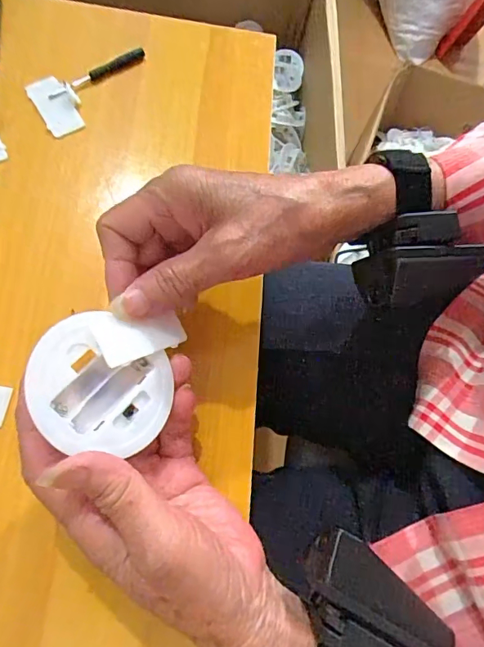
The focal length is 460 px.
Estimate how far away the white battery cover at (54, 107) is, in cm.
31.7
